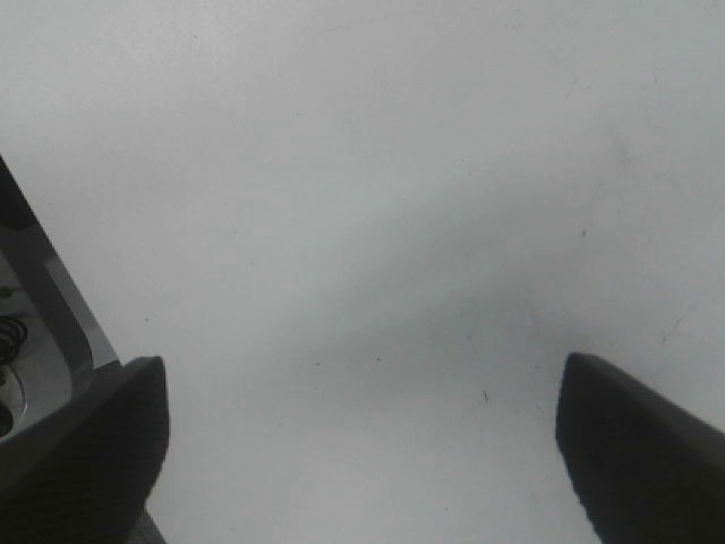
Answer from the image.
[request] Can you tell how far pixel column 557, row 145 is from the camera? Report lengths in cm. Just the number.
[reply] 22.4
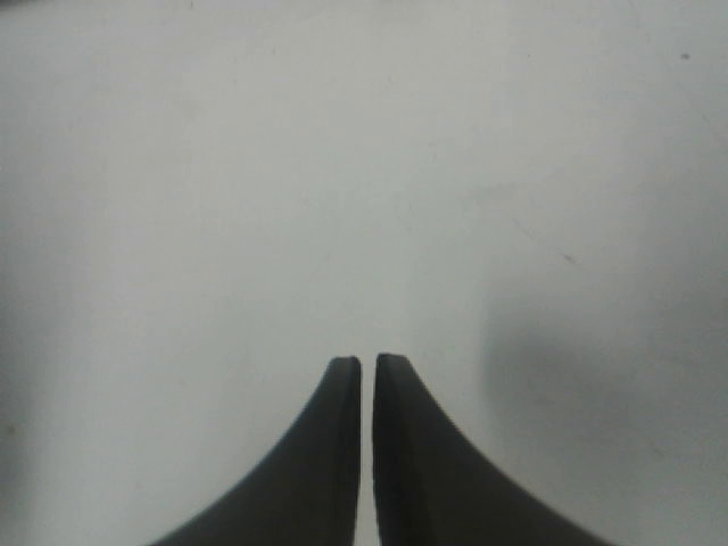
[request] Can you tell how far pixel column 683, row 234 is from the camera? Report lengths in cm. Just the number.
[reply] 17.4
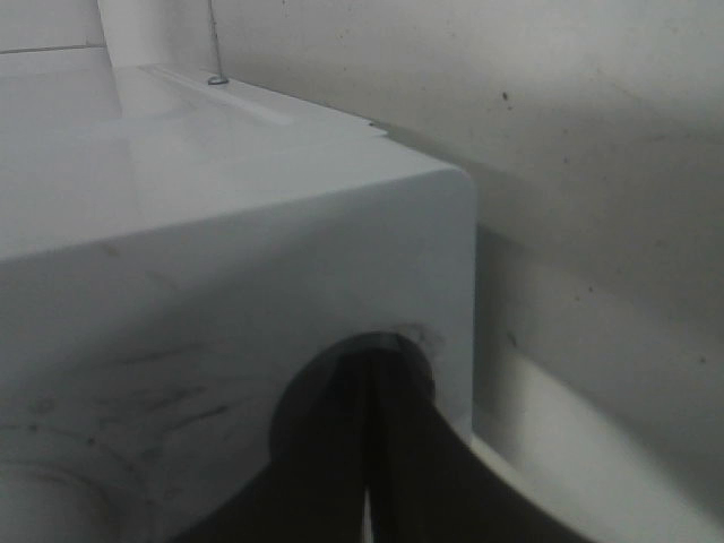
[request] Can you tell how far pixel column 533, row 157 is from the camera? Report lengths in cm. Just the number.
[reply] 11.5
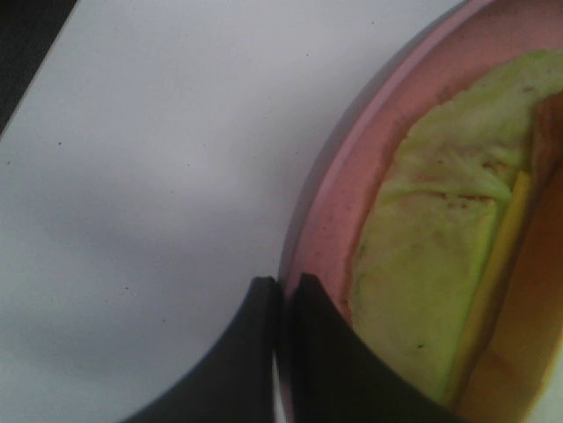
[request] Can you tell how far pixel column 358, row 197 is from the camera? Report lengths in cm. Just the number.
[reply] 12.8
